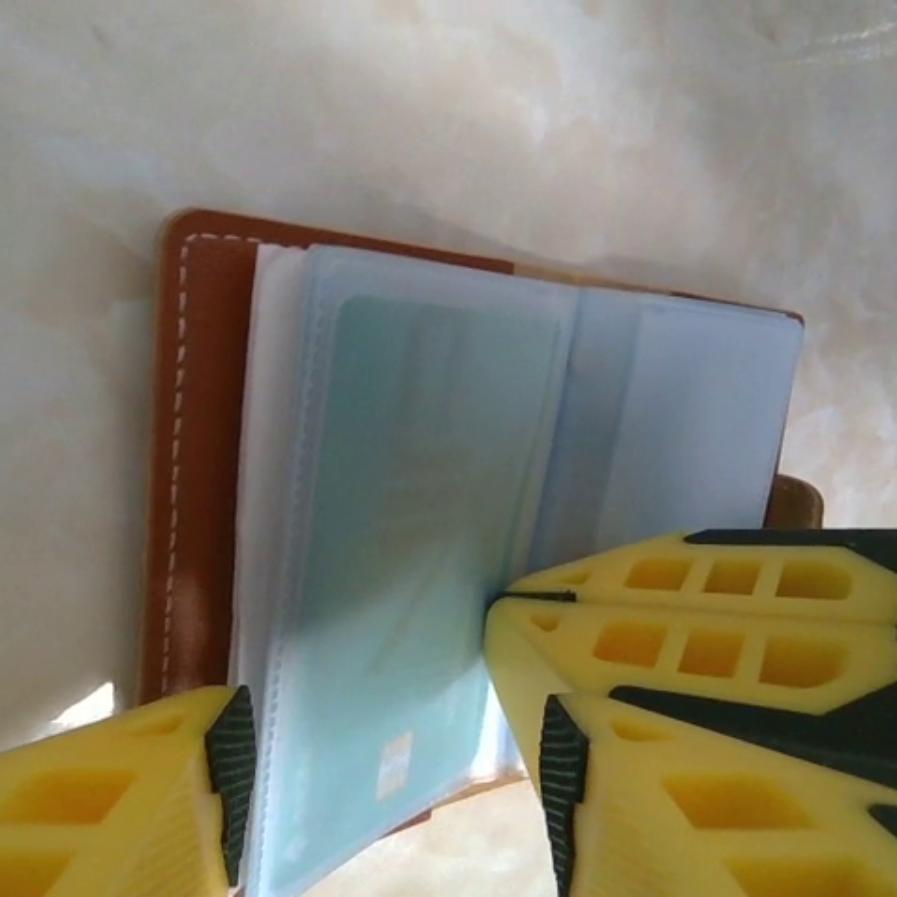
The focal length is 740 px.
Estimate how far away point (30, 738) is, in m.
0.10
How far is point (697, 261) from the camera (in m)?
0.16
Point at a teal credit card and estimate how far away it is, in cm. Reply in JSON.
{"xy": [436, 402], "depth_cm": 10.8}
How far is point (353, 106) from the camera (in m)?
0.10
